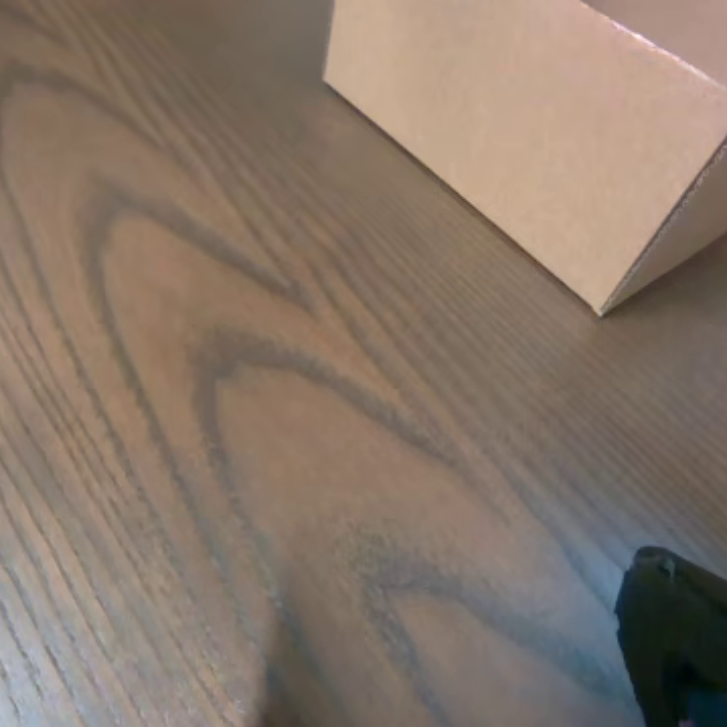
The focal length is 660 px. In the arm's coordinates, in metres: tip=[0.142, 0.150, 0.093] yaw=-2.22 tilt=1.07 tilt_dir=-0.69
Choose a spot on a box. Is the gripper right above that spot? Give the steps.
Box: pixel (616, 120)
Going straight down, the gripper lands at: (268, 716)
Gap right in the picture ≈ 0.112 m
Gap up in the picture ≈ 0.173 m
Picture right, in the arm's axes = (cos(yaw), sin(yaw)) = (cos(-2.22), sin(-2.22)) = (-0.605, -0.797)
Picture up, in the arm's axes = (-sin(yaw), cos(yaw)) = (0.797, -0.605)
Move = gap right * picture right + gap up * picture up = 0.112 * (-0.605, -0.797) + 0.173 * (0.797, -0.605) = (0.070, -0.194) m
New position = tip + move = (0.142, 0.150) + (0.070, -0.194) = (0.212, -0.044) m
Length of the move = sqrt(0.070^2 + (-0.194)^2) = 0.206 m
Lined up (within 0.02 m)? 0.206 >= 0.02, so no
